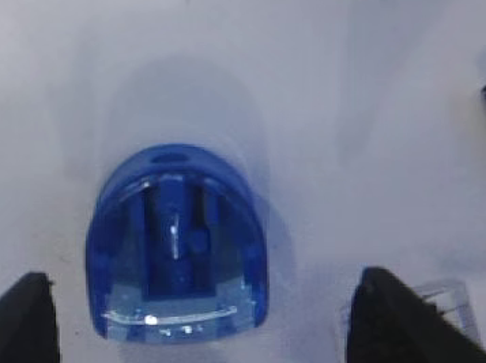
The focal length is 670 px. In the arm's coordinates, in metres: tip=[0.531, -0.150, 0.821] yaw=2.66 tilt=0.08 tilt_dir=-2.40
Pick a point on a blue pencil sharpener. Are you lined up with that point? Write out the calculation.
Blue pencil sharpener: pixel (174, 239)
Spot straight below the gripper: (197, 258)
Gap right in the image ≈ -0.005 m
Gap up in the image ≈ 0.004 m
Image right, in the arm's axes = (cos(yaw), sin(yaw)) = (cos(2.66), sin(2.66)) = (-0.886, 0.463)
Image up, in the arm's axes = (-sin(yaw), cos(yaw)) = (-0.463, -0.886)
Move = gap right × image right + gap up × image up = -0.005 × (-0.886, 0.463) + 0.004 × (-0.463, -0.886) = (0.003, -0.006) m
New position = tip + move = (0.531, -0.150) + (0.003, -0.006) = (0.534, -0.156) m
Distance to move = √(0.003² + (-0.006)²) = 0.007 m
Lined up (within 0.02 m)? 0.007 < 0.02, so yes
